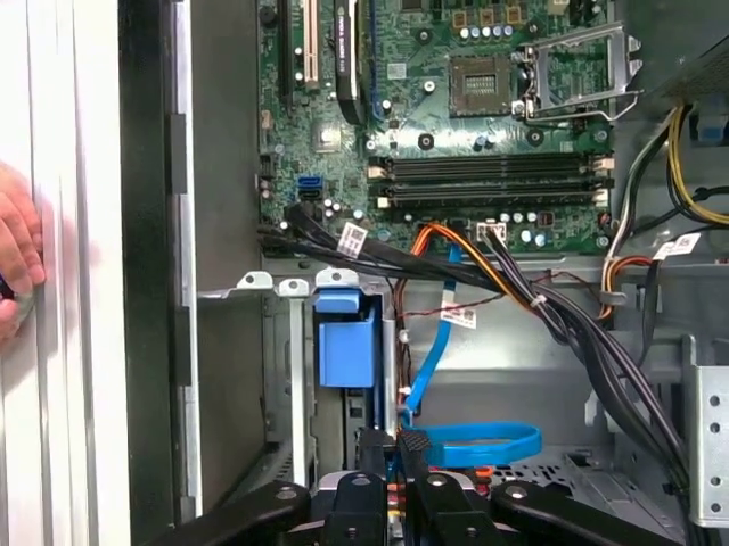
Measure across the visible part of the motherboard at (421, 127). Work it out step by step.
Physical size ~ 24.2 cm
Endpoints: (260, 127), (609, 127)
Apparent size = 609 - 260 = 349 px
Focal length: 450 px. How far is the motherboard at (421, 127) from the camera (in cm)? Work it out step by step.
Depth = focal length * physical size / apparent size = 450 * 24.2 / 349 = 31.2 cm
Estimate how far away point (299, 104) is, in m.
0.33
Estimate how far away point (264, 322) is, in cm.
34.2
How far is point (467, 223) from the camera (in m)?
0.30
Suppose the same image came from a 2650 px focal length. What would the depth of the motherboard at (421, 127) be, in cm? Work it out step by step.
Depth = focal length * physical size / apparent size = 2650 * 24.2 / 349 = 183.8 cm
